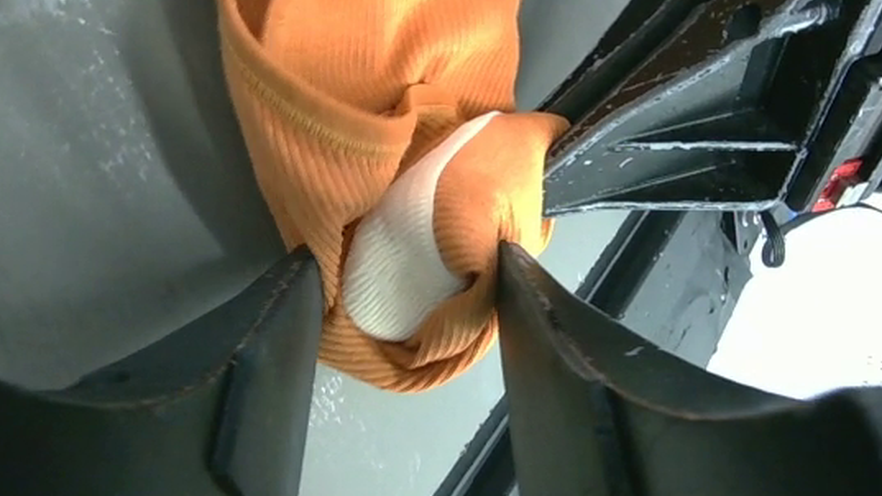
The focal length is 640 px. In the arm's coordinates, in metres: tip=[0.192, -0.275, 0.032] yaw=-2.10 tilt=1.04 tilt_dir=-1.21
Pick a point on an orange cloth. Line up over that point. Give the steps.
Orange cloth: pixel (370, 12)
Where the gripper would land: (406, 259)
Error right in the picture: about -0.005 m
Error up in the picture: about 0.056 m
Picture right, in the arm's axes = (cos(yaw), sin(yaw)) = (cos(-2.10), sin(-2.10)) = (-0.505, -0.863)
Picture up, in the arm's axes = (-sin(yaw), cos(yaw)) = (0.863, -0.505)
Move = error right * picture right + error up * picture up = -0.005 * (-0.505, -0.863) + 0.056 * (0.863, -0.505) = (0.051, -0.024) m
Goal = tip + move = (0.192, -0.275) + (0.051, -0.024) = (0.243, -0.299) m
Distance to move = sqrt(0.051^2 + (-0.024)^2) = 0.056 m
Lined up to begin with (within 0.02 m)? 0.056 >= 0.02, so no
